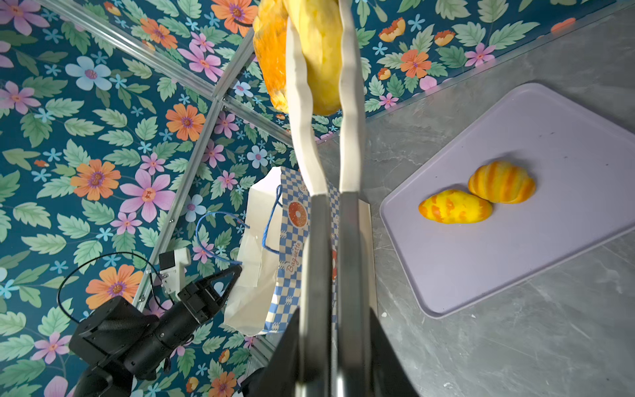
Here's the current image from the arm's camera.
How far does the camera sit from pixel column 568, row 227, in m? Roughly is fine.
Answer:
It's 0.32 m away.
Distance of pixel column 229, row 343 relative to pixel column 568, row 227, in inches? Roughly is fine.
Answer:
~37 in
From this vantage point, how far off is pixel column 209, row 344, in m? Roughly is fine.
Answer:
0.74 m from the camera.
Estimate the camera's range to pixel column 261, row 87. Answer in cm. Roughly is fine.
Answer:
Somewhere near 74 cm.
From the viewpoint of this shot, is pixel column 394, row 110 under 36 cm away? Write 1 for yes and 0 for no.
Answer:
0
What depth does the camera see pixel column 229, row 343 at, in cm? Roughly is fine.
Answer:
I'd estimate 78 cm.
